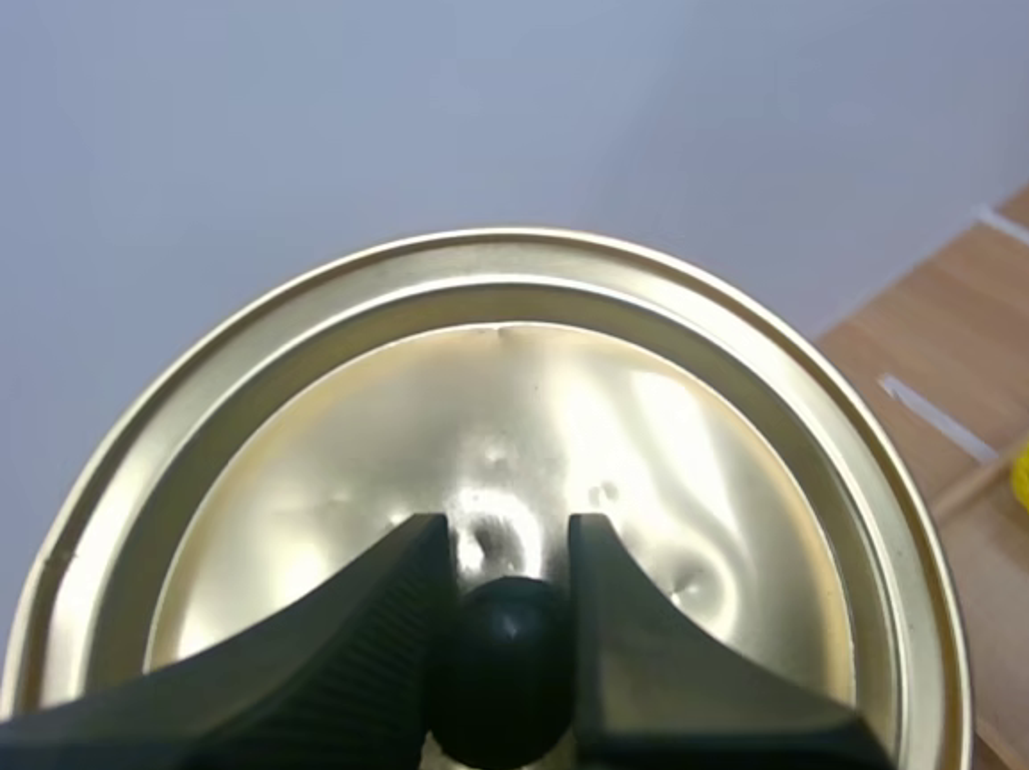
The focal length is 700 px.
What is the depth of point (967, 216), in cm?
52.3
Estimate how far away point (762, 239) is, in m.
0.412
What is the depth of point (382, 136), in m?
0.258
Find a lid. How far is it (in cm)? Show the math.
Pixel: (502, 380)
Endpoints: (97, 454), (933, 533)
Apparent size = sqrt((933 - 97)**2 + (533 - 454)**2) = 840 px
Actual size ~ 16.4 cm
Depth = focal length * actual size / apparent size = 700 * 16.4 / 840 = 13.7 cm
